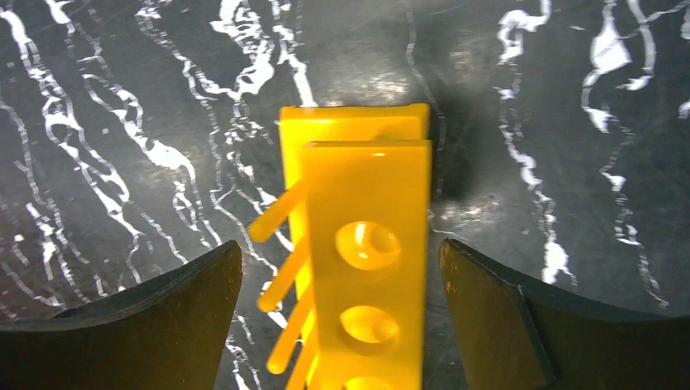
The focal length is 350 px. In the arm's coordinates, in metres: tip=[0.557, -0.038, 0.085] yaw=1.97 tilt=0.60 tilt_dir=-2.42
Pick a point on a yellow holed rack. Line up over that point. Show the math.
Yellow holed rack: pixel (353, 201)
Where the gripper would land: (327, 240)
Gap right in the picture ≈ 0.011 m
Gap up in the picture ≈ 0.019 m
Picture right, in the arm's axes = (cos(yaw), sin(yaw)) = (cos(1.97), sin(1.97)) = (-0.389, 0.921)
Picture up, in the arm's axes = (-sin(yaw), cos(yaw)) = (-0.921, -0.389)
Move = gap right · picture right + gap up · picture up = 0.011 · (-0.389, 0.921) + 0.019 · (-0.921, -0.389) = (-0.022, 0.003) m
Target = tip + move = (0.557, -0.038) + (-0.022, 0.003) = (0.535, -0.035) m
Length of the move = √((-0.022)² + 0.003²) = 0.022 m
Lined up already (within 0.02 m)? 0.022 ≥ 0.02, so no
